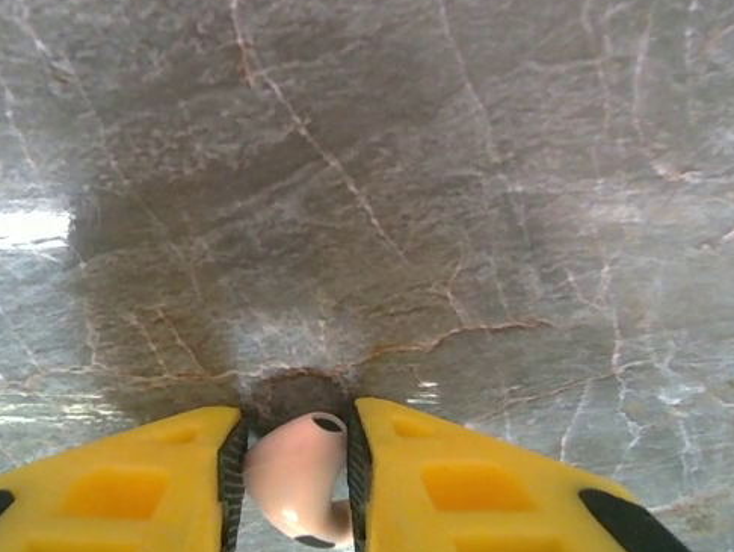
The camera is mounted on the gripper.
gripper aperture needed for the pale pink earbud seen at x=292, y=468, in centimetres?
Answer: 1.4 centimetres.
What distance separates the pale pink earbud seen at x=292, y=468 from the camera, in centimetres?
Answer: 8.7 centimetres.
